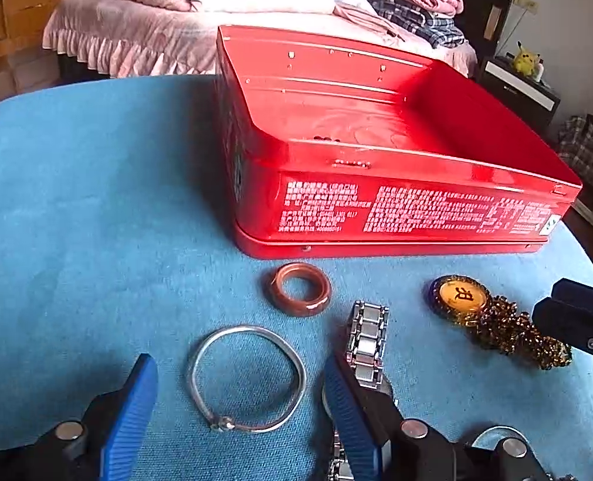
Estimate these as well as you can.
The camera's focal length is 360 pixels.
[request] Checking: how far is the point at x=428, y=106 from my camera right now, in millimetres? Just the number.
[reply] 375
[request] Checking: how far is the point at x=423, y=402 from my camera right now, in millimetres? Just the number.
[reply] 141
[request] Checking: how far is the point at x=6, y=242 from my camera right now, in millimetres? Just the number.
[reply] 153
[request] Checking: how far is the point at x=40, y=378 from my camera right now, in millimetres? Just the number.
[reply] 110
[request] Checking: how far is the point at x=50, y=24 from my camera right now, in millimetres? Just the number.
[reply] 1470
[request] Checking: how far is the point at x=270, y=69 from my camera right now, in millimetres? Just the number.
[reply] 325
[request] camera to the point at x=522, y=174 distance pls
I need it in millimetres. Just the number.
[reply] 176
